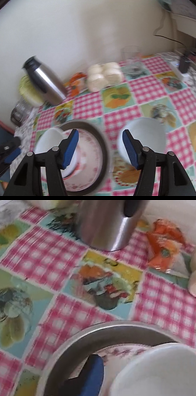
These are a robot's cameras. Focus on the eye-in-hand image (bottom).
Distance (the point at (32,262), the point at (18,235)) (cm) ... 8
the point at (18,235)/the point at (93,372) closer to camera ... point at (93,372)
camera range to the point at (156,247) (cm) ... 41
